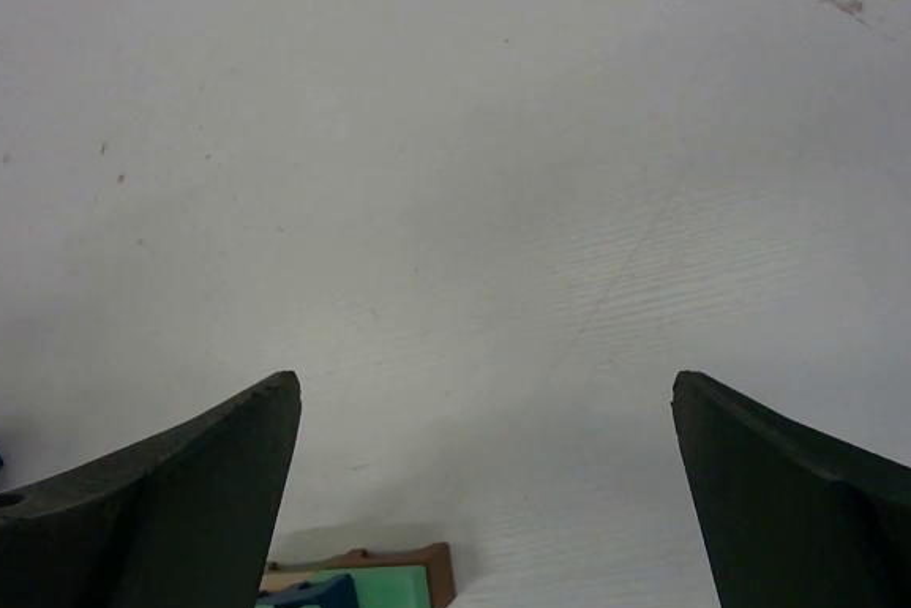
If I wanted my jaws lined up with the dark blue block at (333, 596), how far would I slide sideways? Roughly is fine. Reply in plain English. Answer: The left/right displacement of the dark blue block at (333, 596) relative to the tool tip is 7 cm left.
Is 42 cm more than the distance from the fingertips to the green block at (393, 596)? Write 1 for yes and 0 for no. Answer: 1
